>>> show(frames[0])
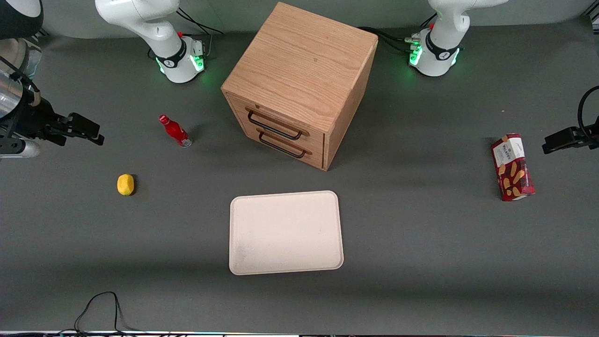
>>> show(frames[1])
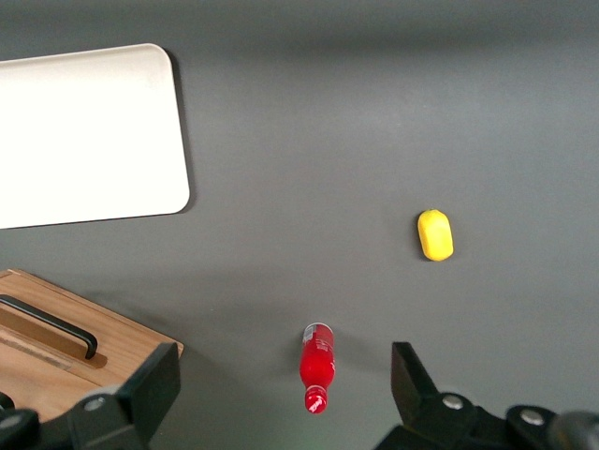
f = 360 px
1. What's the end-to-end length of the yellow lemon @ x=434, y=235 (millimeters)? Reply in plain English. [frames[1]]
81 millimeters or so.
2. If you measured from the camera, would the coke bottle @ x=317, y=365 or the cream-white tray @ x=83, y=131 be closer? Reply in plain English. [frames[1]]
That's the coke bottle.
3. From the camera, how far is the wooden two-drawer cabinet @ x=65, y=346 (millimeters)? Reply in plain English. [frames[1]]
Roughly 505 millimeters from the viewpoint.
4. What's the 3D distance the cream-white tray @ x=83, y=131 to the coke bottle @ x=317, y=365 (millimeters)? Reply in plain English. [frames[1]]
Roughly 520 millimeters.
